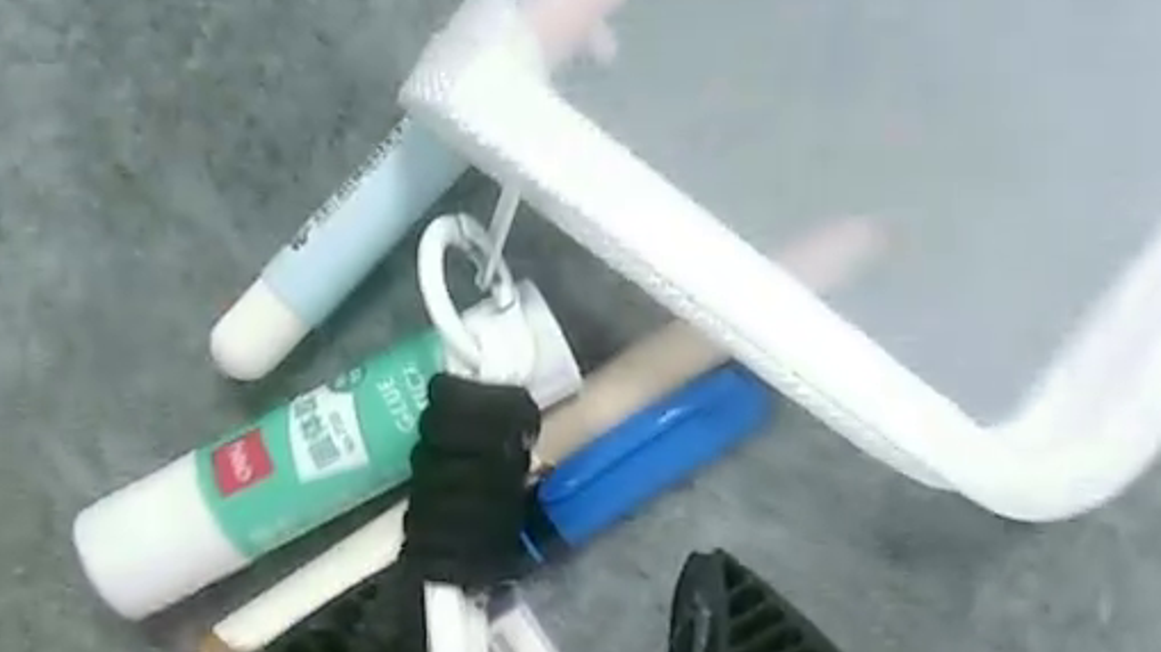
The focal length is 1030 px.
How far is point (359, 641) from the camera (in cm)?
11.6
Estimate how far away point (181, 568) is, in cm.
16.4
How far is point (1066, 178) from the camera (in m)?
0.171
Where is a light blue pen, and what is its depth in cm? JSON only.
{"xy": [411, 167], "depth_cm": 15.3}
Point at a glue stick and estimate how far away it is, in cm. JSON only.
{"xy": [172, 532], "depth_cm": 16.2}
